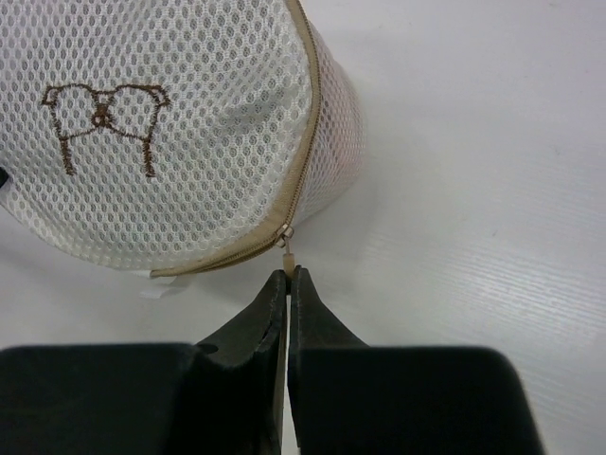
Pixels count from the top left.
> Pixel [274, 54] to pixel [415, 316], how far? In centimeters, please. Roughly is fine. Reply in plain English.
That's roughly 18 centimetres.
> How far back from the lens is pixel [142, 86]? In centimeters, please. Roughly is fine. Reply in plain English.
About 14 centimetres from the camera.
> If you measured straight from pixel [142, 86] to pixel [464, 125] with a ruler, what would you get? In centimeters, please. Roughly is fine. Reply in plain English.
Best guess: 21 centimetres.
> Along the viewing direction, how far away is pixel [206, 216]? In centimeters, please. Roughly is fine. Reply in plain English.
About 15 centimetres.
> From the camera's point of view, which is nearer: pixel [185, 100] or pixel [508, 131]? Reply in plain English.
Pixel [185, 100] sits closer.
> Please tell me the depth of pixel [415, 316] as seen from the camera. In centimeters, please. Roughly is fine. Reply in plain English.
Depth: 24 centimetres.
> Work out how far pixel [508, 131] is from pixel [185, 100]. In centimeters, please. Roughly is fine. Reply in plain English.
My estimate is 21 centimetres.
